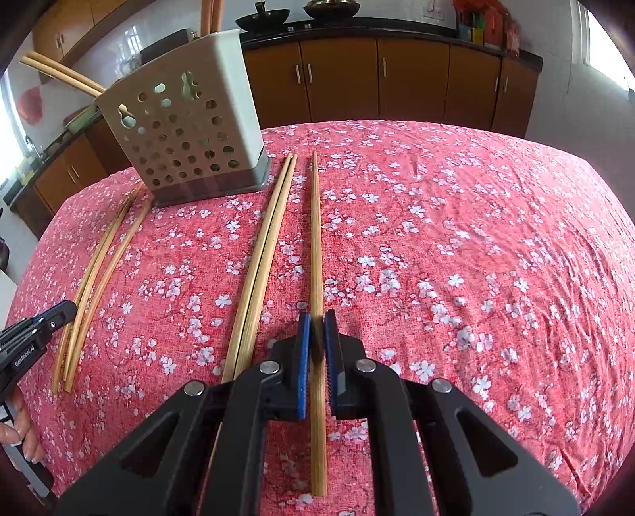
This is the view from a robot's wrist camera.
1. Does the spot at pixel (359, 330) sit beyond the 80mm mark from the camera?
yep
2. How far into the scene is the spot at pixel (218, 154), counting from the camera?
179mm
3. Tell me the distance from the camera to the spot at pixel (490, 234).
154mm
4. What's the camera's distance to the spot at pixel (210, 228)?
188mm
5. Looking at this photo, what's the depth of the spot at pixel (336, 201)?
189mm
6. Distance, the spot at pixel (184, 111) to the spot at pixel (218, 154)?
49mm
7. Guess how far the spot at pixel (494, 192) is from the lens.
183mm
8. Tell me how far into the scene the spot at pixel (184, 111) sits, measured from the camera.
141mm
